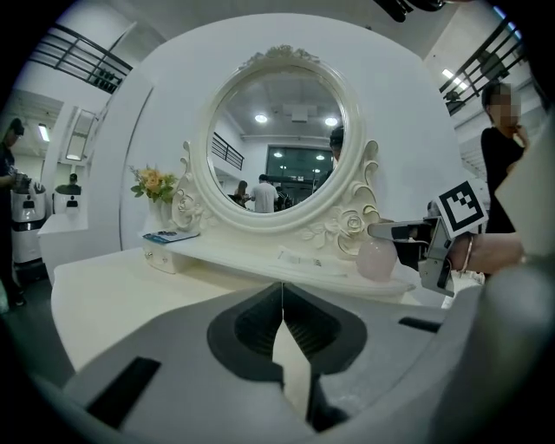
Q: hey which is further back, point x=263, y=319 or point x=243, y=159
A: point x=243, y=159
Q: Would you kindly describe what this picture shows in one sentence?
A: A gripper faces a cream dressing table with an ornate mirror, a vase of flowers and a pink object, while a second gripper with a black-and-white marker reaches in from the right and people stand in the background.
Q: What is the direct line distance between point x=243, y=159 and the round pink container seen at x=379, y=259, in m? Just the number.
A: 5.17
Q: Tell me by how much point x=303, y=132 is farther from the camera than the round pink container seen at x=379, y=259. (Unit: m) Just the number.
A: 3.79
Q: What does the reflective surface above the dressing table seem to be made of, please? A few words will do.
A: It seems to be glass.
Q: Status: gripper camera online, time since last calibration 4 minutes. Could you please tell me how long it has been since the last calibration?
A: It has been 4 minutes since the last calibration.
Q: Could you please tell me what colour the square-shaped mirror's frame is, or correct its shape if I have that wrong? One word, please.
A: Oval
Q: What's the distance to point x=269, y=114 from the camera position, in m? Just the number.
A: 3.86
